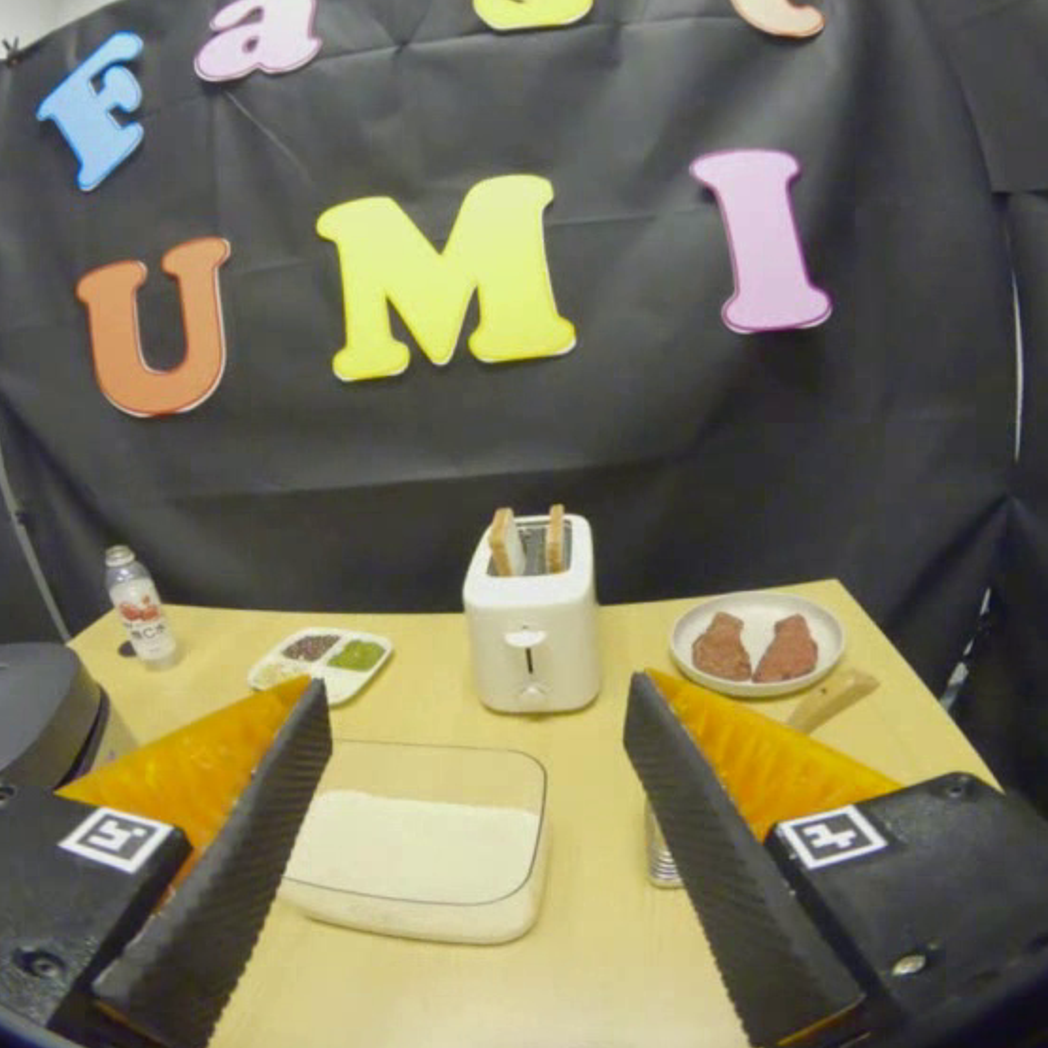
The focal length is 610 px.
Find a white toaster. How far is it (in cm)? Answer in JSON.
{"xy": [525, 610], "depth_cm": 53.5}
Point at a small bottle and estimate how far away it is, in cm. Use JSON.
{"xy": [131, 582], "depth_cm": 65.6}
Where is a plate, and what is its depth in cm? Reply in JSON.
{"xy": [760, 610], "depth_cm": 65.6}
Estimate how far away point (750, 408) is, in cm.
80.3
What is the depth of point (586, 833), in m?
0.385
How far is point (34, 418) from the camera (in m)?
0.868
